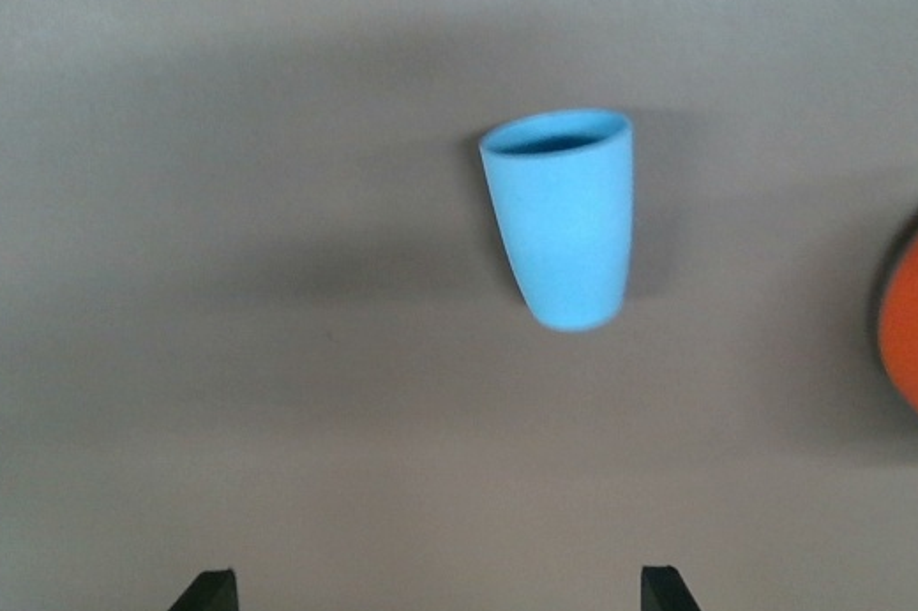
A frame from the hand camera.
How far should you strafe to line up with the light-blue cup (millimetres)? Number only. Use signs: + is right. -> +47
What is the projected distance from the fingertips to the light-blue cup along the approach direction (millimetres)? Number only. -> 174
